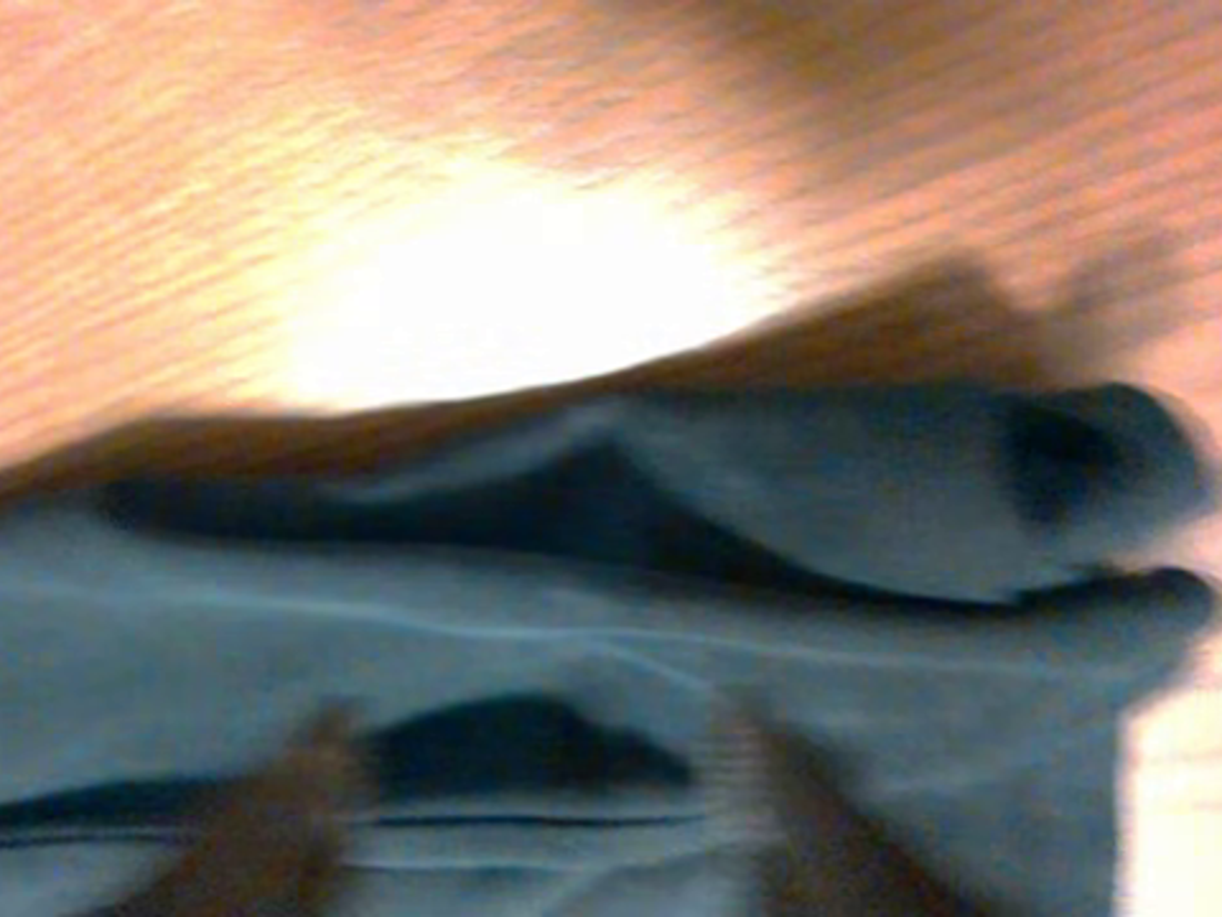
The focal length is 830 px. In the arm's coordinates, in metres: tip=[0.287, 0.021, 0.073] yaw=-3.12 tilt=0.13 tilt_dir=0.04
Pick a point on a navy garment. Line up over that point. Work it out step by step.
Navy garment: at (838, 551)
Spot straight below the gripper: (587, 470)
Offset right in the picture ~ 0.049 m
Offset up in the picture ~ -0.010 m
Picture right, in the arm's axes = (cos(yaw), sin(yaw)) = (cos(-3.12), sin(-3.12)) = (-1.000, -0.022)
Picture up, in the arm's axes = (-sin(yaw), cos(yaw)) = (0.022, -1.000)
Move = offset right * picture right + offset up * picture up = 0.049 * (-1.000, -0.022) + (-0.010) * (0.022, -1.000) = (-0.049, 0.009) m
Goal = tip + move = (0.287, 0.021) + (-0.049, 0.009) = (0.238, 0.030) m
Length of the move = sqrt((-0.049)**2 + 0.009**2) = 0.050 m
Lined up already (within 0.02 m)? 0.050 >= 0.02, so no
